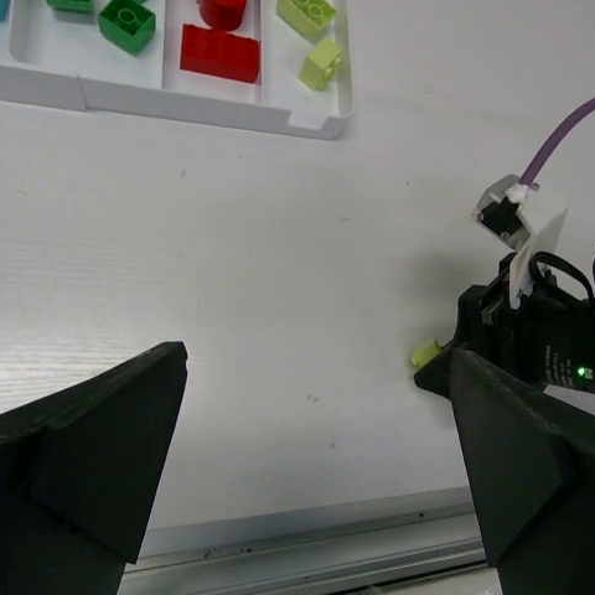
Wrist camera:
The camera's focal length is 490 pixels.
1. Is the red lego at [215, 52] less broad than 2 cm?
a. No b. Yes
a.
2. Horizontal direction for moving the white tray at [46, 56] to the green brick at [308, 17]? (left/right)
a. left b. right
b.
3. To bring the red lego at [215, 52] to the white tray at [46, 56], should the robot move it toward the left or the right side of the image?
a. left b. right
a.
